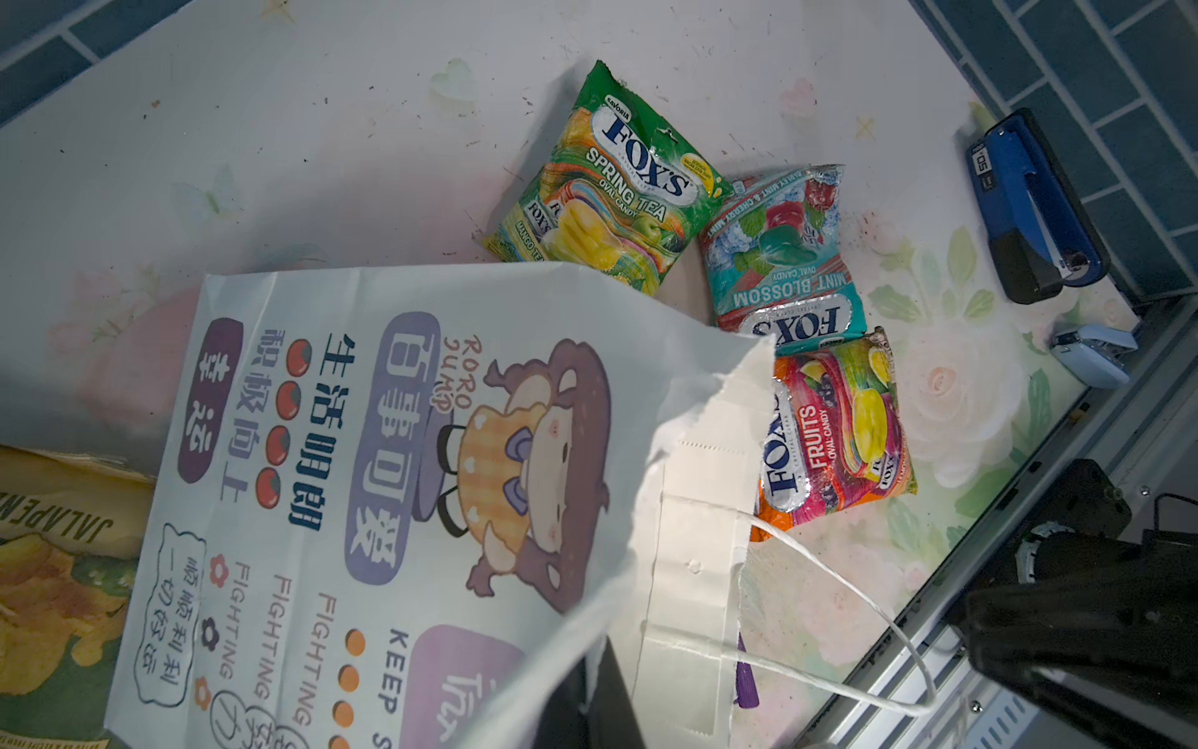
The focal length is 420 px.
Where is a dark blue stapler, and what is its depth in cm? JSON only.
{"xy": [1046, 243], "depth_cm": 36.7}
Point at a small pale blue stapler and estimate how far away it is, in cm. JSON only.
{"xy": [1083, 360], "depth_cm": 38.7}
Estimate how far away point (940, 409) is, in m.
0.38
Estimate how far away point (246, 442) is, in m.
0.17
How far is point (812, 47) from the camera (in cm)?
38.4
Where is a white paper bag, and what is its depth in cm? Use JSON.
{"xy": [426, 427], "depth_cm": 13.6}
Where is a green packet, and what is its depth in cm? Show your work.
Pixel: (626, 193)
Edges: (550, 159), (687, 244)
Size in pixels = sqrt((687 - 550)^2 + (244 - 159)^2) = 161 px
Actual size ≈ 11.5 cm
Depth = focal length * actual size / size in pixels = 420 * 11.5 / 161 = 30.0 cm
